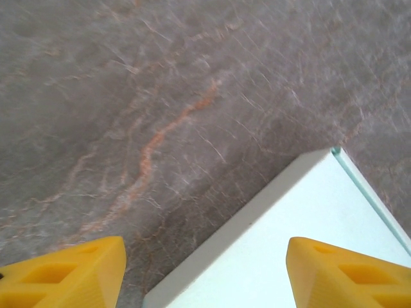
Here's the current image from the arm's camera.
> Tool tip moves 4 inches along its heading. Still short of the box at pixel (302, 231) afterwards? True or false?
false
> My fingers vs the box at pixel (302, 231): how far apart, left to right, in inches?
My estimate is 2.2 inches right.
